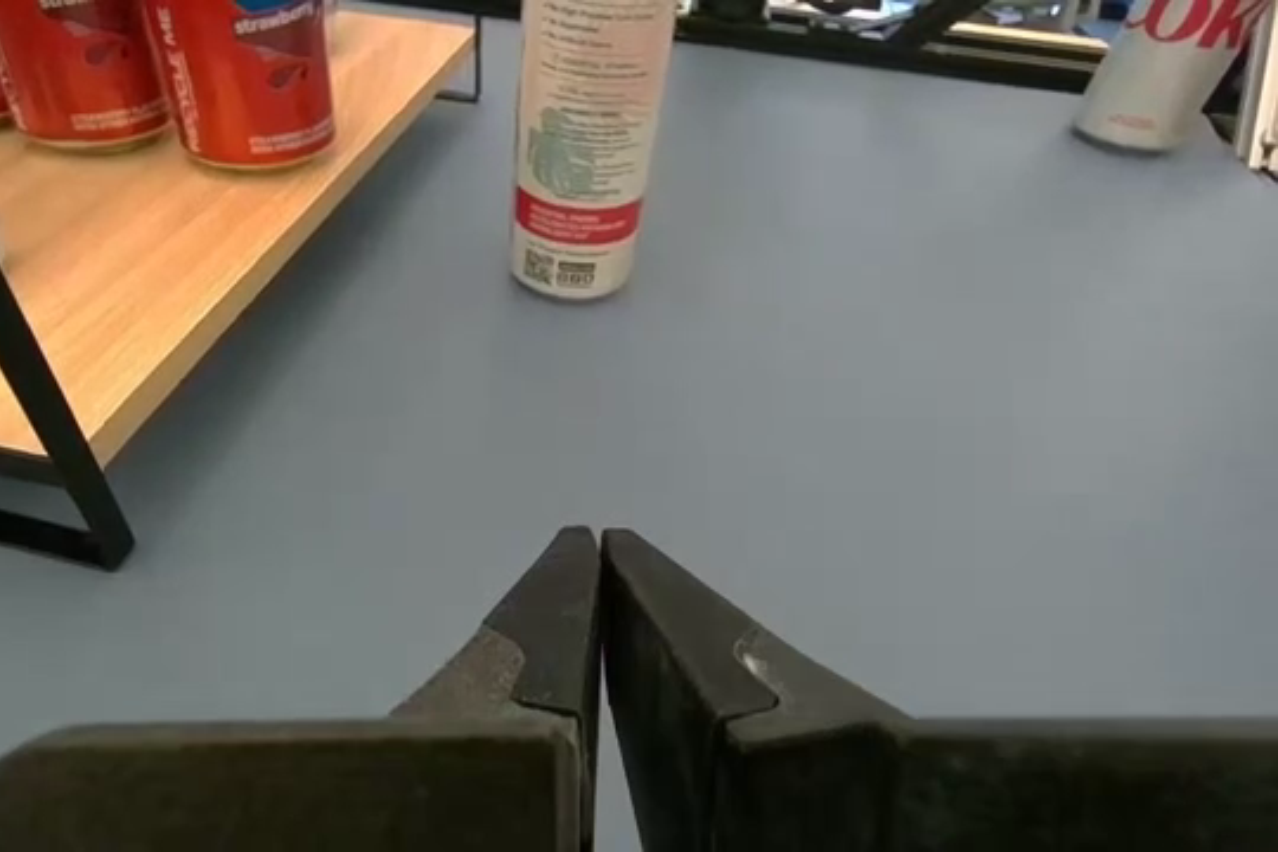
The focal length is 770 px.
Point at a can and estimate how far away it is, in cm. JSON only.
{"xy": [581, 143], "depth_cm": 29.0}
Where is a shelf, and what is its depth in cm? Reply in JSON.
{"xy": [166, 261], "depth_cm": 27.0}
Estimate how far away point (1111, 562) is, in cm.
25.5
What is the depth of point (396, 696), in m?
0.204
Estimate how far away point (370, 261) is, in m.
0.365
